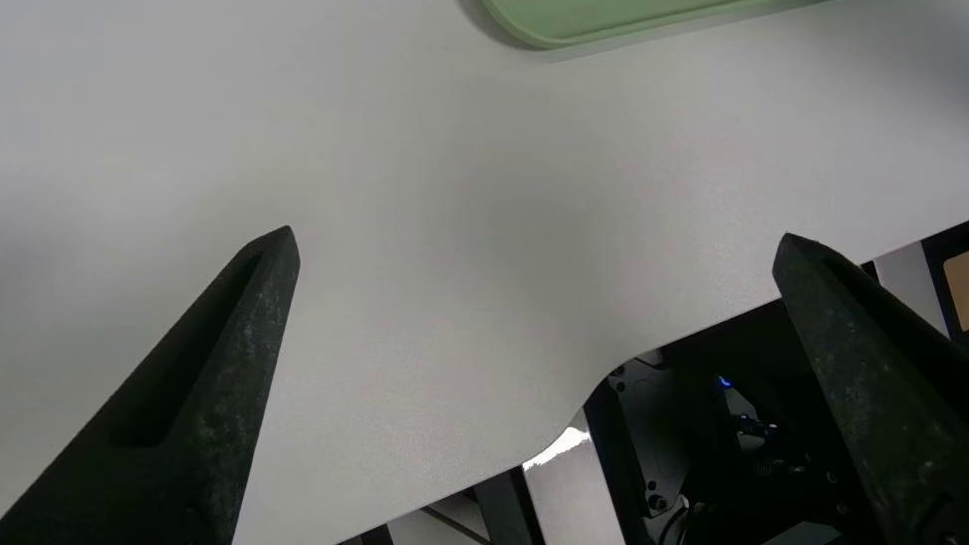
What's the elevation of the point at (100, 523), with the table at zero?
18.3 centimeters

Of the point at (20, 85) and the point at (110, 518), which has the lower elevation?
the point at (20, 85)

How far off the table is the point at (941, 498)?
20.1 centimeters

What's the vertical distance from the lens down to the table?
26.0 centimeters

